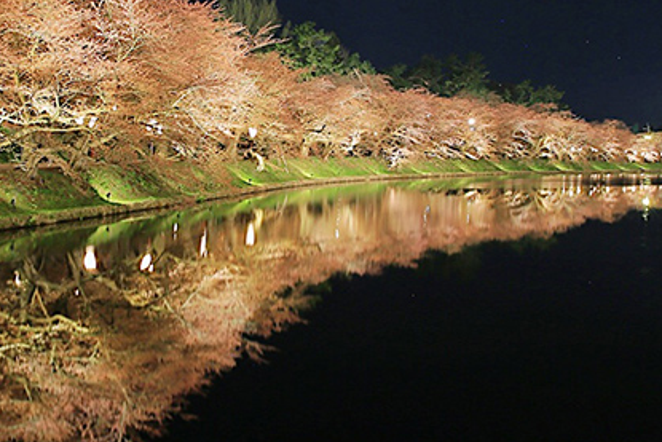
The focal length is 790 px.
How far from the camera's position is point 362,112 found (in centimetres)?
5759

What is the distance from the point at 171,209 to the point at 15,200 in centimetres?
735

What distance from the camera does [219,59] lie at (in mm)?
32345

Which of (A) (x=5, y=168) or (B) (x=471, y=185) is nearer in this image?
(A) (x=5, y=168)

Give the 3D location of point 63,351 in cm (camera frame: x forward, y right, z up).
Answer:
(877, -306, -149)

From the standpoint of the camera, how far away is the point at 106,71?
76.7 feet

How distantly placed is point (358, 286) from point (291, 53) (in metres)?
48.4

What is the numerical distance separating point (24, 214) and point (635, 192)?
42.2m

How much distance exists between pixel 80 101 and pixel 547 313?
56.9ft

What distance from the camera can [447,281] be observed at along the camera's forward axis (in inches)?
577

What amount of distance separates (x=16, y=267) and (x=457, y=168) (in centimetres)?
6354

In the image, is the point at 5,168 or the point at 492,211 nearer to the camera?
the point at 5,168

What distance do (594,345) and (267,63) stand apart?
1455 inches

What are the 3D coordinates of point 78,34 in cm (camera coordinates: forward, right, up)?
(2480, -824, 610)

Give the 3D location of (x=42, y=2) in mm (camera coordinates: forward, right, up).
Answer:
(21486, -8233, 6228)

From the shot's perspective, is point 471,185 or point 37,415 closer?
point 37,415

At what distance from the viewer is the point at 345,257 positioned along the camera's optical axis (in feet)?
56.9

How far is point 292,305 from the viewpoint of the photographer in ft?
39.6

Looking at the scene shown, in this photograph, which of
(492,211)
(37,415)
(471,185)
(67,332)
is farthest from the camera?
(471,185)

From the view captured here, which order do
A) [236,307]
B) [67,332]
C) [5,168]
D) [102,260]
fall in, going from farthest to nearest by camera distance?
1. [5,168]
2. [102,260]
3. [236,307]
4. [67,332]

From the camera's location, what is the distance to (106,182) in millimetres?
27379

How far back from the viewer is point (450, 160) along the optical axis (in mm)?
76477

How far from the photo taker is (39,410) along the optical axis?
22.3 feet
